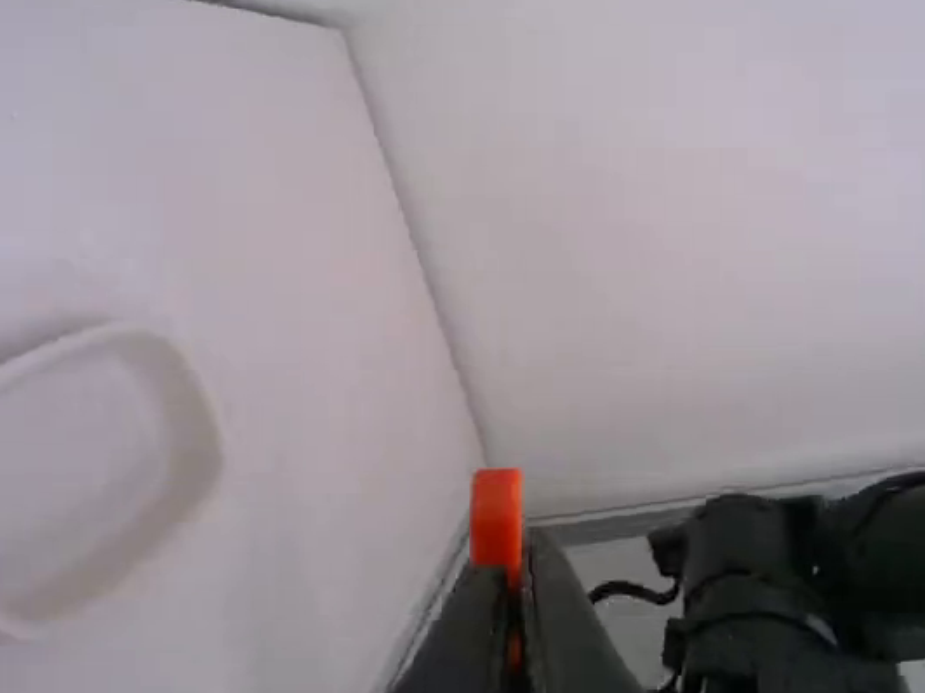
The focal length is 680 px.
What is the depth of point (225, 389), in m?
0.564
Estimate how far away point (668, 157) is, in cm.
85.3
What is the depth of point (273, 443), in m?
0.604
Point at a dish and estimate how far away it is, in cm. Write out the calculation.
Pixel: (72, 471)
Edge pixels: (80, 332), (80, 605)
Span in the image = 605 - 332 = 273 px
Real span ≈ 15.8 cm
Distance = focal length · real span / span in the image = 680 · 15.8 / 273 = 39.4 cm
